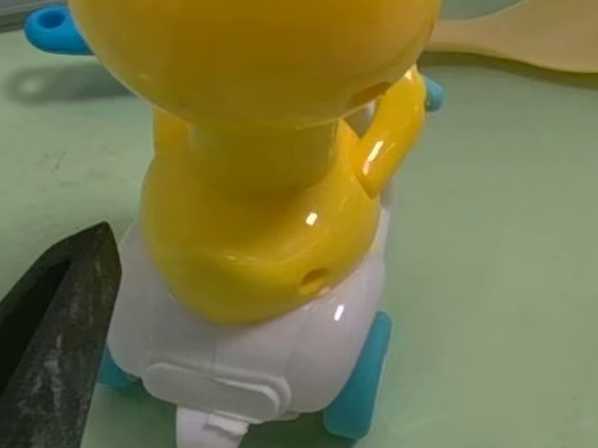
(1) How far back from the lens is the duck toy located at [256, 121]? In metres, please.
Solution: About 0.110 m.
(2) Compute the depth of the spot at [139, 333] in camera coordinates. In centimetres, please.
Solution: About 14.9 cm.
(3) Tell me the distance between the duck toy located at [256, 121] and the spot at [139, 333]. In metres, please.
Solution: About 0.055 m.
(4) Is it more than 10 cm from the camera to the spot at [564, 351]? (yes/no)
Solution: Yes.
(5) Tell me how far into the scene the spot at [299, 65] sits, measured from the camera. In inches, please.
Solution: About 4.1 in.
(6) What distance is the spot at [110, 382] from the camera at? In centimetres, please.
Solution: About 16.8 cm.
